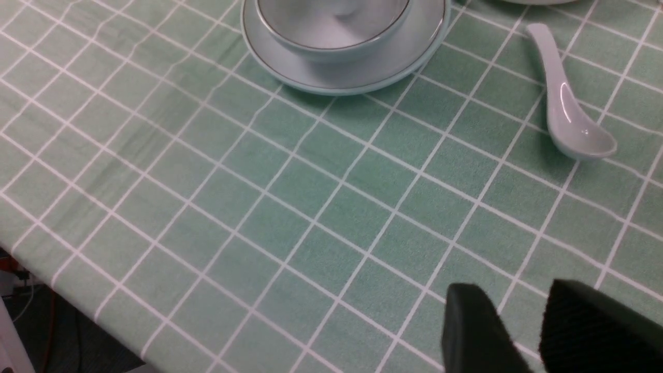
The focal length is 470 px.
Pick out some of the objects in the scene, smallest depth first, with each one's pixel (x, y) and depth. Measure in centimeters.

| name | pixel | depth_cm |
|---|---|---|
| white ceramic spoon | [576, 135] | 35.5 |
| white plate | [423, 30] | 40.3 |
| white bowl | [330, 31] | 40.9 |

